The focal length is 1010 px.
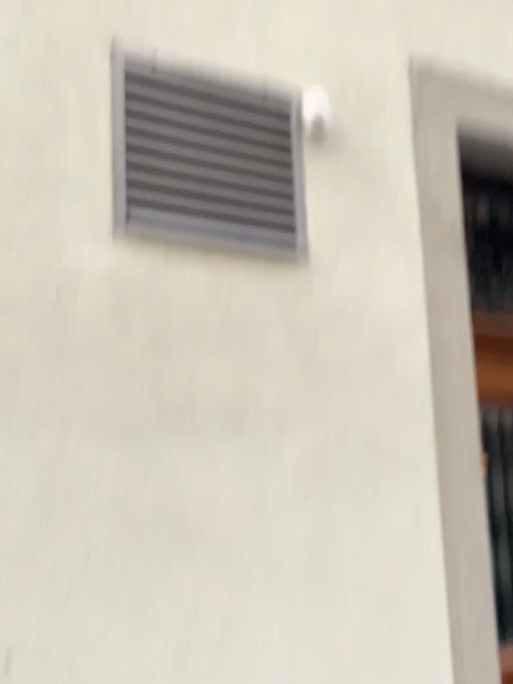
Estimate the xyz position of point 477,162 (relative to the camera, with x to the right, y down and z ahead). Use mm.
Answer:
(809, -657, 3649)

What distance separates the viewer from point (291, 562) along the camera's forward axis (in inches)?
104

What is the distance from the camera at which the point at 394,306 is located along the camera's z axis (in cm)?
300

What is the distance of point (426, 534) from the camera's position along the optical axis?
290cm

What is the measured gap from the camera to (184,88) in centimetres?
275

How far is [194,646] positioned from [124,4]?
1.65 metres

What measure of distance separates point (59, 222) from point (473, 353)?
5.55 ft

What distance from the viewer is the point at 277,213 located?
2.87 m

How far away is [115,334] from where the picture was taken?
8.12 feet

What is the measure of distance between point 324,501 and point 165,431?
0.51 metres

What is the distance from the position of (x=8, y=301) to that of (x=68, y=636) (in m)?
0.77

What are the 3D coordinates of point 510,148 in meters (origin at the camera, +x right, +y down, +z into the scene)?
(0.90, -0.69, 3.54)

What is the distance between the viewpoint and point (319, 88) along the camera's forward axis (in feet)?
9.92

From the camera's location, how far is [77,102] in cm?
254

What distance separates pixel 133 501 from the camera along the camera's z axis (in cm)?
242

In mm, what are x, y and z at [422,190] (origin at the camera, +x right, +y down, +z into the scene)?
(519, -475, 3137)
